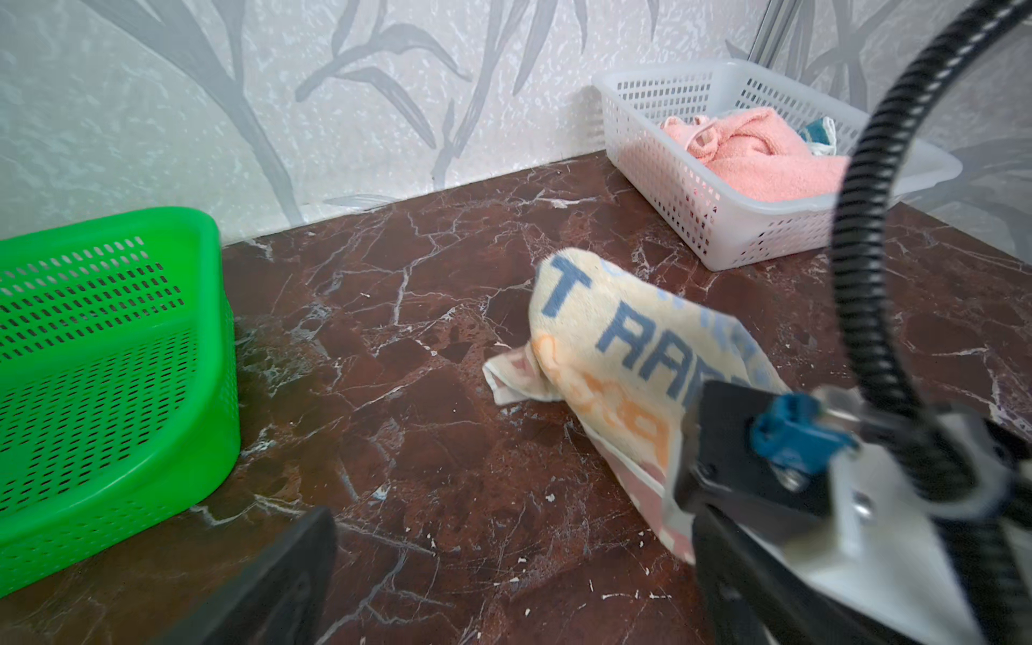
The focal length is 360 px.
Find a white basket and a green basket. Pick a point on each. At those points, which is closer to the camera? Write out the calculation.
White basket: pixel (736, 231), depth ≈ 35.0 cm
Green basket: pixel (120, 422), depth ≈ 29.3 cm
Depths: 29.3 < 35.0
Closer: green basket
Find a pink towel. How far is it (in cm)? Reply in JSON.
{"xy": [750, 149], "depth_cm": 43.0}
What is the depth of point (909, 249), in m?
0.438
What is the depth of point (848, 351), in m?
0.087
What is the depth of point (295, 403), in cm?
31.1
